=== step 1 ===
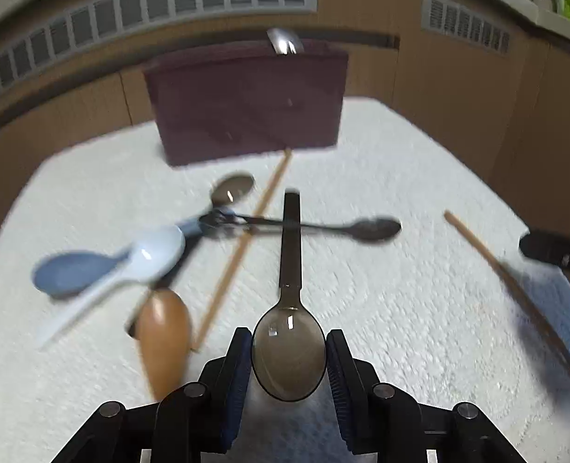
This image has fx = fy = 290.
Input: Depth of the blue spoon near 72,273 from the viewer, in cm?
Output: about 14.2cm
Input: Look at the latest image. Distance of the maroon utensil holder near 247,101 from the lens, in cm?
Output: about 23.3cm
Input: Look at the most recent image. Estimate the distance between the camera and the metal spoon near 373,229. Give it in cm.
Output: about 18.8cm
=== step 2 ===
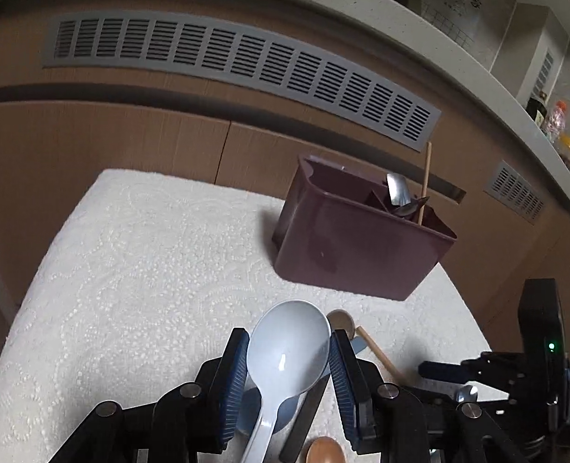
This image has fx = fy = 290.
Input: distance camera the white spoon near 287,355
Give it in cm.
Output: about 11.6cm
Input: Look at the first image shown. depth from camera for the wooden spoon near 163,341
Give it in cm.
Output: about 12.1cm
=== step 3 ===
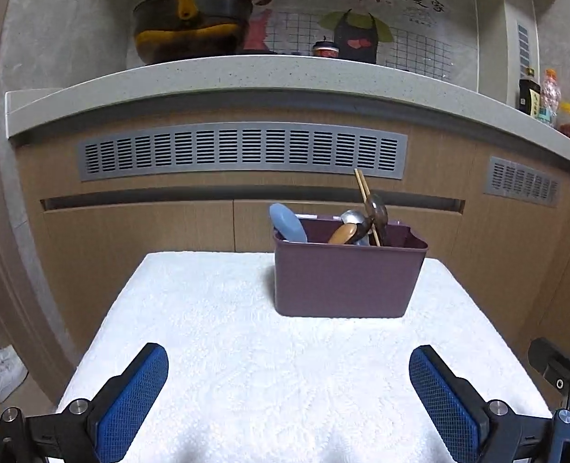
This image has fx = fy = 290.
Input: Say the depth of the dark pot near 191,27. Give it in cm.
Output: about 47.8cm
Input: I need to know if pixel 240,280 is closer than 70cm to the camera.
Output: yes
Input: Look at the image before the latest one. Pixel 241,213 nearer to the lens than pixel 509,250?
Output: yes
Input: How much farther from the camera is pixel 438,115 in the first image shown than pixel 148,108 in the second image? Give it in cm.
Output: 16.7cm
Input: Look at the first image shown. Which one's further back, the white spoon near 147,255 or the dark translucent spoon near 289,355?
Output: the white spoon
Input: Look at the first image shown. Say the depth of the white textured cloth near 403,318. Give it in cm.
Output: about 14.1cm
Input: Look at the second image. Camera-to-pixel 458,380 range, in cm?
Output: about 20.1cm
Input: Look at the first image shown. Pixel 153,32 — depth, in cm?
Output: about 29.1cm
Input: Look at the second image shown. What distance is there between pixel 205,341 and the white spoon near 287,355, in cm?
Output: about 10.6cm
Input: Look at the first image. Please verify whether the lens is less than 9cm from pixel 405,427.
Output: yes
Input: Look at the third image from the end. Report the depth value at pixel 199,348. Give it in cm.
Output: about 13.0cm
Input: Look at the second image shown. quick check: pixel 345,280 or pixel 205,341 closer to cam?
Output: pixel 205,341
